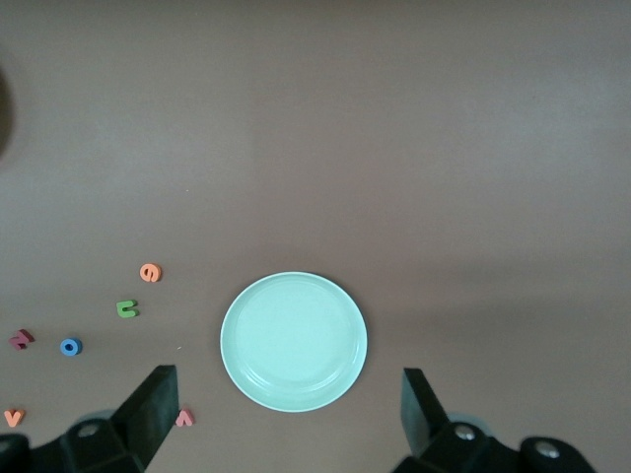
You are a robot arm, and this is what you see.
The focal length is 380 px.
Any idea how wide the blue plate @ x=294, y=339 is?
about 196 mm
